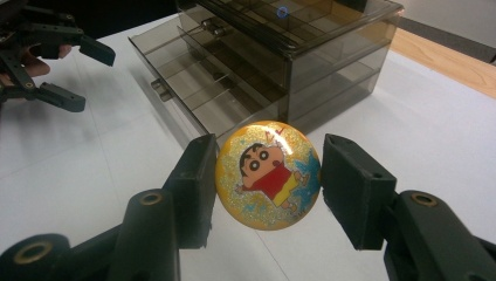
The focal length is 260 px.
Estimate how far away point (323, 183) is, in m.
0.09
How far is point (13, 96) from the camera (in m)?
0.24
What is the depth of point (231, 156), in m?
0.09
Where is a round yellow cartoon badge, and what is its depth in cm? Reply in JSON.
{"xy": [267, 168], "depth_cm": 8.4}
